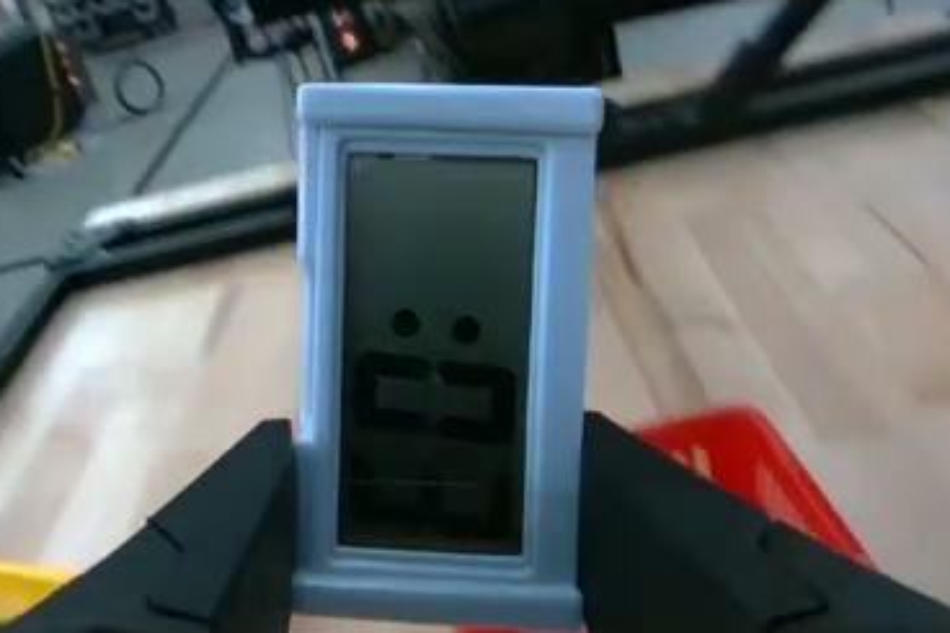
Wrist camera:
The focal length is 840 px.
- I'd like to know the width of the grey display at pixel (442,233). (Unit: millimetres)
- About 20 mm.
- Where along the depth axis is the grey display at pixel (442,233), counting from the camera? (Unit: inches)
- 3.6 in or so.
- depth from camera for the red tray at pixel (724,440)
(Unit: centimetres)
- I'd say 27.6 cm.
